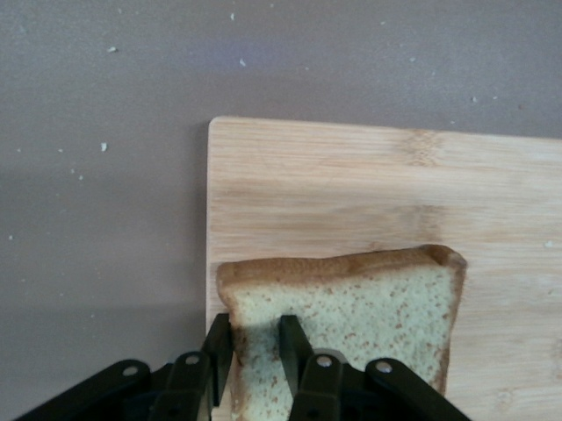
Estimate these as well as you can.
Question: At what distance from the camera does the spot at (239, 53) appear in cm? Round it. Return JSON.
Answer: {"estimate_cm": 15}

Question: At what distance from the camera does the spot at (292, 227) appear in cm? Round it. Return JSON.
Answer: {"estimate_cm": 16}

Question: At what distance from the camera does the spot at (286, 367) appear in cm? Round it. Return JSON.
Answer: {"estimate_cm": 14}

